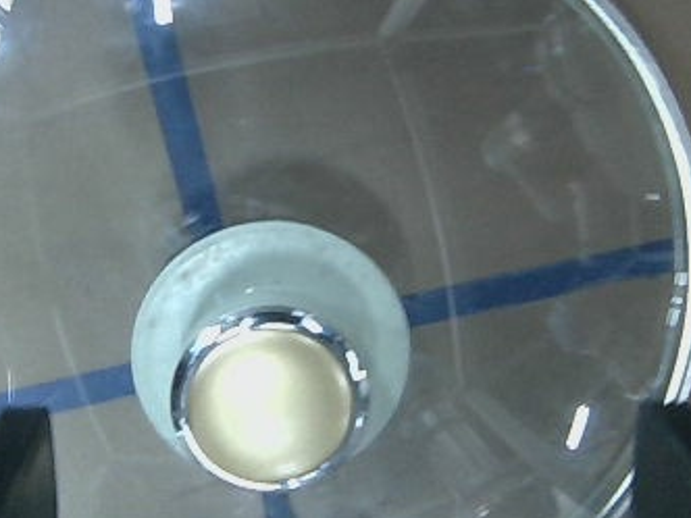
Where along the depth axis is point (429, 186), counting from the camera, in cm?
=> Roughly 27 centimetres.
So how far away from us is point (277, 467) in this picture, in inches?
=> That's 9 inches.
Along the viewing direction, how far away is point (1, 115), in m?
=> About 0.25 metres.
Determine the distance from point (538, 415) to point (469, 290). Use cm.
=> 4 centimetres or so.
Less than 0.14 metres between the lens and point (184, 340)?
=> no
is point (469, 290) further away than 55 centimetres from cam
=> no
